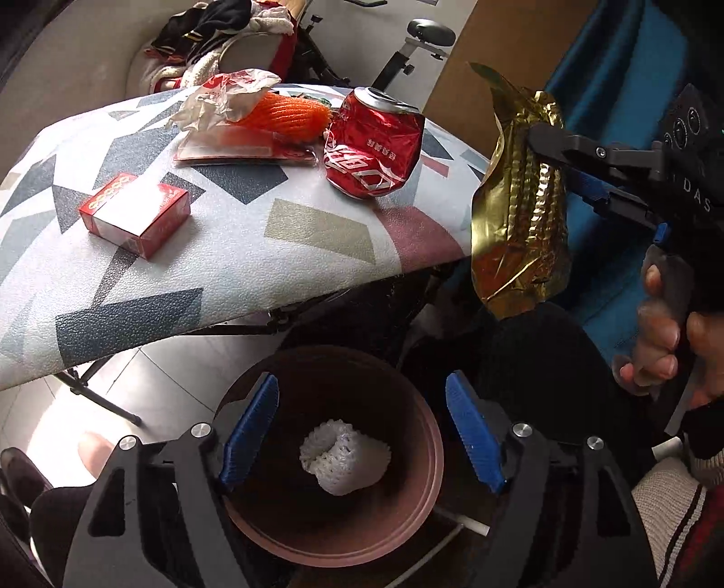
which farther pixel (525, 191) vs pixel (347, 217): pixel (347, 217)
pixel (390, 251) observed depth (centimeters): 22.7
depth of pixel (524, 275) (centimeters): 12.3
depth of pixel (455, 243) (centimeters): 26.7
